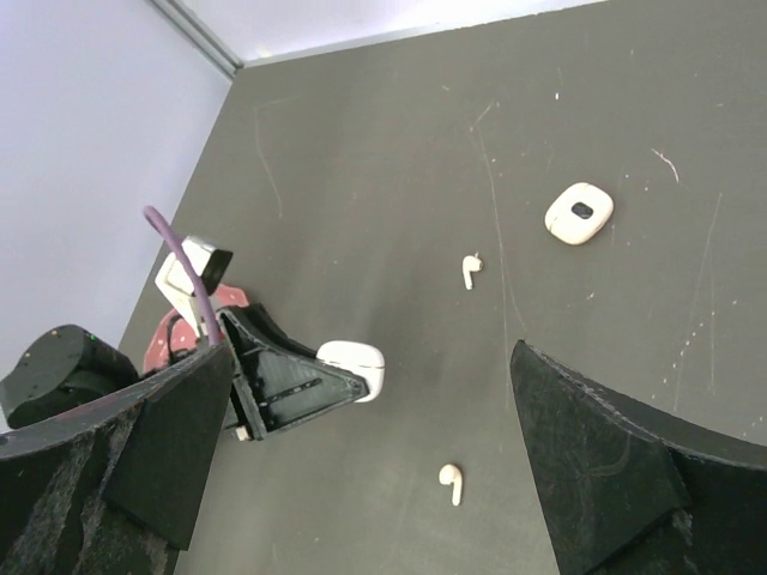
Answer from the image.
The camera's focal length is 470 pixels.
- Could a parallel gripper set to 1 inch close around the cream charging case at 581,210? Answer yes or no.
- no
- How far away from the viewer does the white earbud at 472,264 sit?
- around 17.6 inches
- Need depth of the cream charging case at 581,210 from the camera.
- around 15.7 inches
